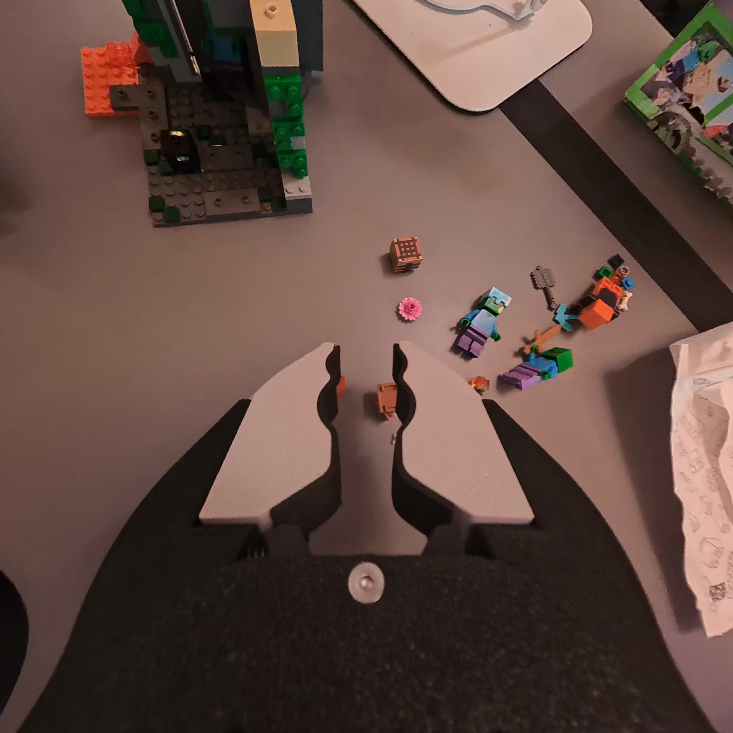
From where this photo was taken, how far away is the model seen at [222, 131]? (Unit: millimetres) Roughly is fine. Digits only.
201
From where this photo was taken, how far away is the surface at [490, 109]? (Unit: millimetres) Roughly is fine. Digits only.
231
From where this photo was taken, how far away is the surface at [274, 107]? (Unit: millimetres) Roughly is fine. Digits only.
148
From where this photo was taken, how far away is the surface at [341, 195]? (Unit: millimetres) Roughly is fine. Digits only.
208
